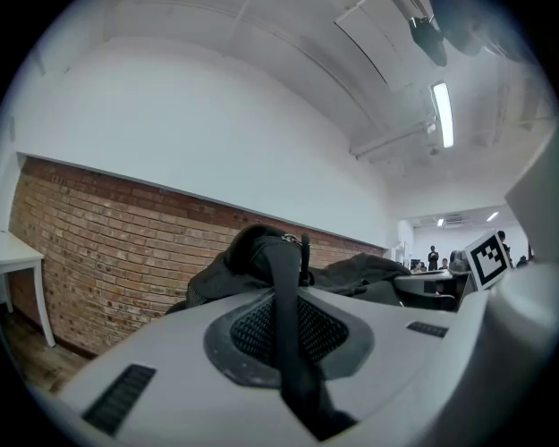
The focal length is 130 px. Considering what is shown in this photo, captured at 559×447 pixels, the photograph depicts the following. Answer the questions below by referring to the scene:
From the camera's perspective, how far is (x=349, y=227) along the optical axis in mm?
1481

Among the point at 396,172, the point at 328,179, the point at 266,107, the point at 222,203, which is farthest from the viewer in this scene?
the point at 396,172

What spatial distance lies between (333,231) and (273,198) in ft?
2.384

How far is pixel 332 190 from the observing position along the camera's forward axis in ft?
4.458

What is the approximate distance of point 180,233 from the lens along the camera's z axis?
0.734 meters

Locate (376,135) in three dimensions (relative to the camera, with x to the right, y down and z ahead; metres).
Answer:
(1.521, -1.380, 1.619)

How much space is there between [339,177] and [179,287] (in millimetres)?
1812

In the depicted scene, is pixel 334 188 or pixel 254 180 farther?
pixel 334 188

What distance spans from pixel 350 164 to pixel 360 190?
1.323ft

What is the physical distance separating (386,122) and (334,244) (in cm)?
205.5

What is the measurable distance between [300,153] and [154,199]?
1.198m

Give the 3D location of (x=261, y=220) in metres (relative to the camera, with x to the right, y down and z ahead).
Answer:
(-0.138, -0.024, 1.037)

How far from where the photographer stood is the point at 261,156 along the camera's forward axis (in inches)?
36.99

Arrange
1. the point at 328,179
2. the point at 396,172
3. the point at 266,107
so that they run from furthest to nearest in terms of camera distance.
the point at 396,172
the point at 328,179
the point at 266,107

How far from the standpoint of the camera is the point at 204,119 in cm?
71.8

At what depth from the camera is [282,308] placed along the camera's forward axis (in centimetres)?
9.5

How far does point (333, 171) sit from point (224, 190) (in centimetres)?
119.4

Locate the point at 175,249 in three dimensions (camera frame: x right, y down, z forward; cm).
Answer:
(-64.2, 16.4, 71.1)

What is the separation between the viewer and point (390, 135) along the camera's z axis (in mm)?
1250

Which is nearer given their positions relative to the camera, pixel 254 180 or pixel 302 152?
pixel 254 180

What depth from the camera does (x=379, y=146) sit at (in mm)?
1484

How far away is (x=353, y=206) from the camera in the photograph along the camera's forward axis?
158.3 centimetres

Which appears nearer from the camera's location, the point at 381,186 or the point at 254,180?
the point at 254,180
